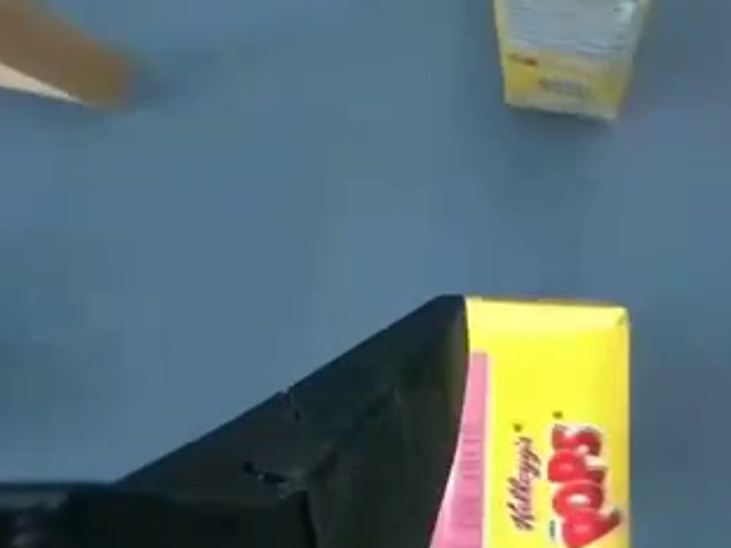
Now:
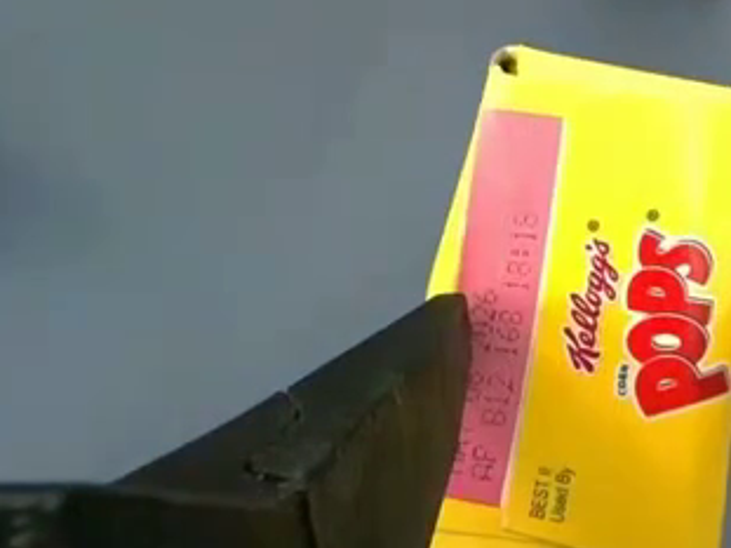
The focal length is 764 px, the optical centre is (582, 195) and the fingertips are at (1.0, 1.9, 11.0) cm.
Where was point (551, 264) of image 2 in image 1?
[491, 459]
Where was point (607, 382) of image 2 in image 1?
[542, 534]
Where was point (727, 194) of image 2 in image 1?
[606, 389]
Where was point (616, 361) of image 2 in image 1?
[545, 519]
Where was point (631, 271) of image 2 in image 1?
[547, 455]
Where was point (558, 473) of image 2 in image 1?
out of view
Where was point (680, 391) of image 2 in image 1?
[590, 531]
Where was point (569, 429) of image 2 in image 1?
out of view
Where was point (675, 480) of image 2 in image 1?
out of view
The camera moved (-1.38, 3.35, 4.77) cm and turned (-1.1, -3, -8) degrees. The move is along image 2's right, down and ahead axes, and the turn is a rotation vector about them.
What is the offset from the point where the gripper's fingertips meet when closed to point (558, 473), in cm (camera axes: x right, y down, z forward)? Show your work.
Same point in image 1: out of view, so can't triangulate
Depth by eye ~ 9.9 cm
Right of the camera = (x - centre x) * depth / focal length = (558 - 582) * 9.9 / 764 = -0.3 cm
Down from the camera = (y - centre y) * depth / focal length = (473 - 195) * 9.9 / 764 = 3.6 cm
Offset = (right, down, depth) - fingertips = (-0.3, 3.6, 9.9) - (1.0, 1.9, 11.0) = (-1.3, 1.7, -1.1) cm
Between the fingers? maybe
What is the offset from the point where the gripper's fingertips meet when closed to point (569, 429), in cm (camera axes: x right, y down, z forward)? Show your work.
Same point in image 1: out of view, so can't triangulate
Depth by eye ~ 10.0 cm
Right of the camera = (x - centre x) * depth / focal length = (569 - 582) * 10.0 / 764 = -0.2 cm
Down from the camera = (y - centre y) * depth / focal length = (429 - 195) * 10.0 / 764 = 3.1 cm
Offset = (right, down, depth) - fingertips = (-0.2, 3.1, 10.0) - (1.0, 1.9, 11.0) = (-1.2, 1.2, -1.0) cm
Between the fingers? yes
